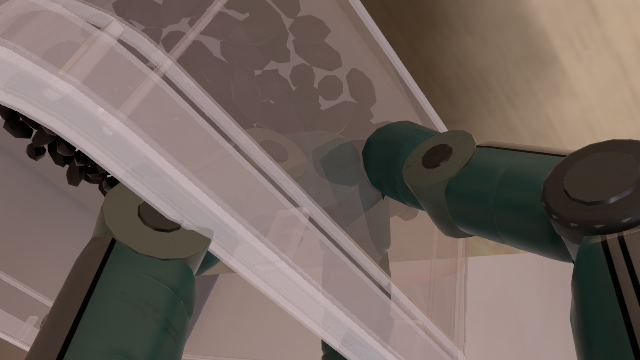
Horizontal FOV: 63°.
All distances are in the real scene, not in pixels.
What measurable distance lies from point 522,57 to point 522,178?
0.236 feet

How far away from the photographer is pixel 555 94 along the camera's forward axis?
0.496 feet

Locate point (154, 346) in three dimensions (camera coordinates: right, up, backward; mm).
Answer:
(-21, -21, -65)

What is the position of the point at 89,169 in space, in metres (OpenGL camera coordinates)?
(-0.103, 0.005, -0.235)

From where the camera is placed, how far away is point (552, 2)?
13.0 centimetres

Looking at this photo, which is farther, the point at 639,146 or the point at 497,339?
the point at 497,339

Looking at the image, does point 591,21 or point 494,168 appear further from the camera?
point 591,21

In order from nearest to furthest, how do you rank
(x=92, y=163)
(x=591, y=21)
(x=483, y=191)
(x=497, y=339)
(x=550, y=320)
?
1. (x=483, y=191)
2. (x=591, y=21)
3. (x=92, y=163)
4. (x=497, y=339)
5. (x=550, y=320)

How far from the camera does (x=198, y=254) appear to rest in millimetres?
80

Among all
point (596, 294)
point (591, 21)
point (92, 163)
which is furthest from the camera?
point (92, 163)

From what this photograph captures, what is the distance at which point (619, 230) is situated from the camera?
0.070 meters

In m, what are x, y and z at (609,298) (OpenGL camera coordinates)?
(0.034, -0.014, -0.062)

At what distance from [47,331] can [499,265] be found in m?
0.803

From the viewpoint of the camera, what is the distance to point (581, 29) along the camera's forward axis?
0.133 meters

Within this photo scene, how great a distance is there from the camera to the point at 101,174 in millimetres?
238

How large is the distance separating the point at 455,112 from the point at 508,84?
20mm

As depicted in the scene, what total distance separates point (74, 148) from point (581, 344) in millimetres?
218

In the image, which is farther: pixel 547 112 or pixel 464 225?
pixel 547 112

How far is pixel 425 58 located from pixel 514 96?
2.9 cm

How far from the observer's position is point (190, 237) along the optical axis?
0.265 feet

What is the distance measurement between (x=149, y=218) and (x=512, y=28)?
10.8cm

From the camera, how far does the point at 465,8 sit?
13.9 centimetres

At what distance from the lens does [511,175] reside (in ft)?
0.288
